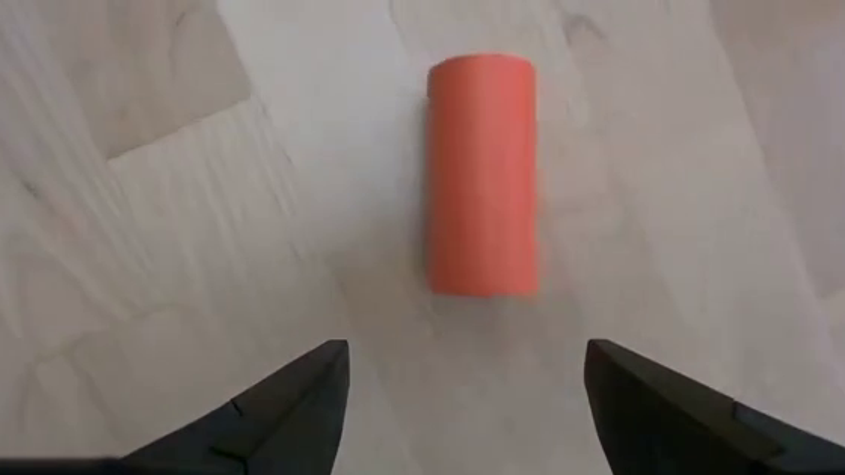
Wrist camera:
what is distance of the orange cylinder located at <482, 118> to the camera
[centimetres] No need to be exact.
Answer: About 12 centimetres.
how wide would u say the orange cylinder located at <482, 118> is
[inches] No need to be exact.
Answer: It's about 1 inch across.
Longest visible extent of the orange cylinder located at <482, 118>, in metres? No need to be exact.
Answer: close to 0.06 metres
